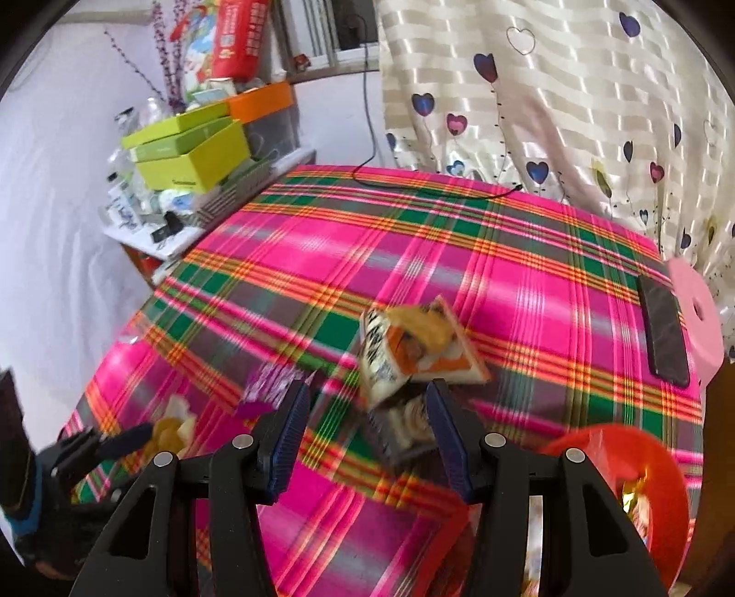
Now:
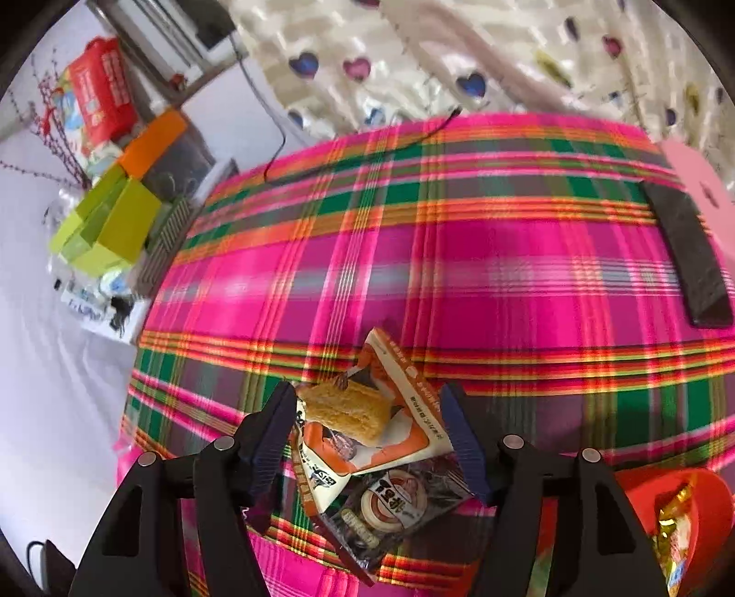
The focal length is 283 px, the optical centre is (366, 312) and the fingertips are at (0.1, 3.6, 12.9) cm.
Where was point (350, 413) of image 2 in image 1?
[426, 327]
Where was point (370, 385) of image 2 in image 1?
[442, 316]
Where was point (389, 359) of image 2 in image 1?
[449, 314]
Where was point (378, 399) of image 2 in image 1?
[445, 326]
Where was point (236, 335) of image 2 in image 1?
[306, 276]
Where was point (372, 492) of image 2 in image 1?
[414, 402]
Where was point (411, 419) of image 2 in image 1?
[462, 348]
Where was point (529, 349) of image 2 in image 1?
[535, 347]
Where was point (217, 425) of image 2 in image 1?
[261, 337]
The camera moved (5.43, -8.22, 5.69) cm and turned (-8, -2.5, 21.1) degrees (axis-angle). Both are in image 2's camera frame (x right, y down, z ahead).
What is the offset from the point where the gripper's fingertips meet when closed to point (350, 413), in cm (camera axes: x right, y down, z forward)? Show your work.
In image 1: (426, 327)
Lens distortion: small
Corrected for the turn = (426, 327) rotated by (8, 2.5, -21.1) degrees = (433, 263)
Shift in y = 263 − 413 = -150 px
Pixels from centre = 263 − 312 = -49 px
Depth = (focal length × move down − pixels from centre × move ahead) / shift = (283 × (-8.22) − (-49) × 5.69) / (-150) = (-2326.26 − (-278.81)) / (-150) = -2047.45 / (-150) = 13.6 cm
Right of the camera ≈ -0.8 cm
Down from the camera ≈ 5.2 cm
Offset = (right, down, depth) − fingertips = (-0.8, 5.2, 13.6) − (0.1, 3.6, 12.9) = (-0.9, 1.6, 0.7) cm
Between the fingers? maybe
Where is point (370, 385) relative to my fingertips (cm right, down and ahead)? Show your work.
In image 1: (442, 316)
Lens distortion: small
Corrected for the turn = (442, 316) rotated by (8, 2.5, -21.1) degrees = (445, 246)
Shift in y = 246 − 385 = -139 px
Pixels from centre = 246 − 312 = -66 px
Depth = (focal length × move down − pixels from centre × move ahead) / shift = (283 × (-8.22) − (-66) × 5.69) / (-139) = (-2326.26 − (-375.54)) / (-139) = -1950.72 / (-139) = 14.0 cm
Right of the camera = (x − centre x) × depth / focal length = (370 − 366) × 14.0 / 283 = 0.2 cm
Down from the camera = (y − centre y) × depth / focal length = (385 − 312) × 14.0 / 283 = 3.6 cm
Offset = (right, down, depth) − fingertips = (0.2, 3.6, 14.0) − (0.1, 3.6, 12.9) = (0.1, 0.0, 1.1) cm
Between the fingers? maybe
